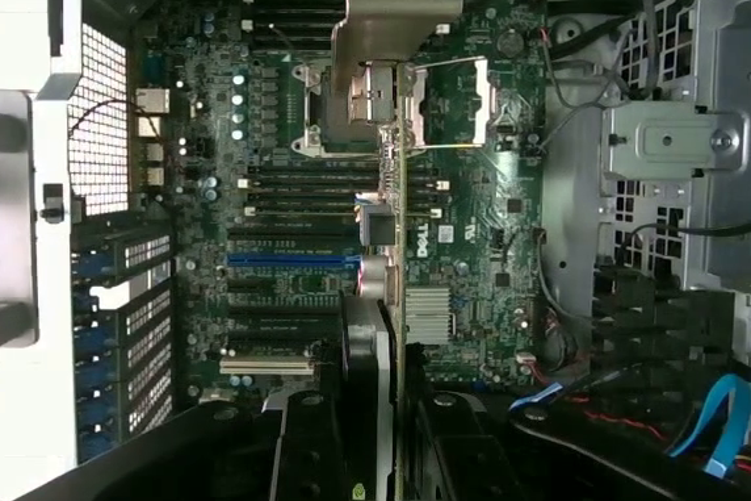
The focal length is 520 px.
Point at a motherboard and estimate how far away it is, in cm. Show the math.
Pixel: (272, 186)
Endpoints: (158, 197), (540, 197)
Apparent span = 540 − 158 = 382 px
Real span ≈ 29.6 cm
Depth = focal length × real span ÷ apparent span = 520 × 29.6 ÷ 382 = 40.3 cm
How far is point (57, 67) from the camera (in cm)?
26.1
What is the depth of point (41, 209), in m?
0.243
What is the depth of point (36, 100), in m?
0.246
